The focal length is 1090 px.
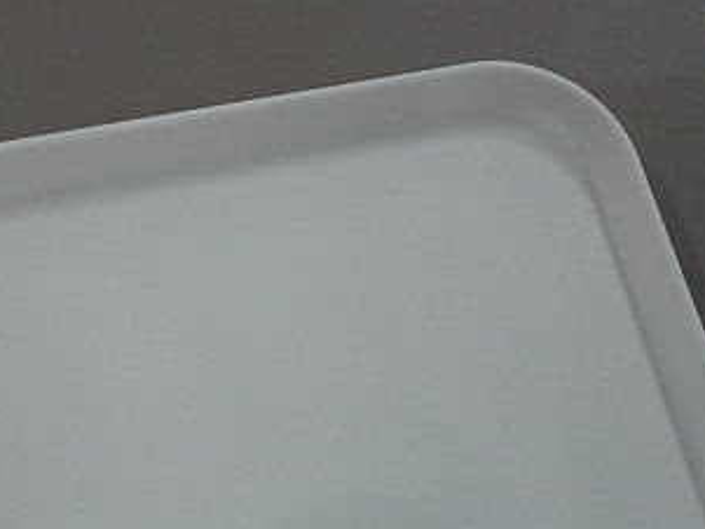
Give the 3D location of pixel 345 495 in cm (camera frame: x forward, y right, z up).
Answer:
(24.5, -0.1, -5.0)

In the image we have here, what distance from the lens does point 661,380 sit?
256mm

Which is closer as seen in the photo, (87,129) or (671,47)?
(87,129)

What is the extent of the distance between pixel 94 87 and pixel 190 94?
2.3 centimetres

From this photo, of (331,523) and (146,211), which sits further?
(146,211)

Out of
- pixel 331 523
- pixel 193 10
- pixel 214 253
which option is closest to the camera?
pixel 331 523

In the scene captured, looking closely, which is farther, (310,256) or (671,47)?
(671,47)

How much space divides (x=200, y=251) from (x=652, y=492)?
0.119 metres

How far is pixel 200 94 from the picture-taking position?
28.0 centimetres

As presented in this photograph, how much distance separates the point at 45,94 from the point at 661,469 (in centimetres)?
17.4

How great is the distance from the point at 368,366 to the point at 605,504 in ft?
0.204

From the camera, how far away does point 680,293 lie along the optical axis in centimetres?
25.6

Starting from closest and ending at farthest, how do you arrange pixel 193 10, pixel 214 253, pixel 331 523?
pixel 331 523
pixel 214 253
pixel 193 10

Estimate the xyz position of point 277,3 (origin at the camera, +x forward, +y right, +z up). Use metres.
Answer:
(0.291, -0.020, 0.070)

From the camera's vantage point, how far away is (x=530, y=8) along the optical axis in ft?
0.965

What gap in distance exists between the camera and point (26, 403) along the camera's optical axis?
0.818 ft

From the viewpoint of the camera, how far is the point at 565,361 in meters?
0.257

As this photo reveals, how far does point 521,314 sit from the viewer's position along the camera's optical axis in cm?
26.1

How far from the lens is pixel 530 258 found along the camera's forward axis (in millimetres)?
266

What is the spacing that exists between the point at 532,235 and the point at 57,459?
120 millimetres

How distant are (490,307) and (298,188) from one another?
0.056 meters

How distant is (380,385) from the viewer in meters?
0.254

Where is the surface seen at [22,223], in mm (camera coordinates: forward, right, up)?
(264, -76, 10)
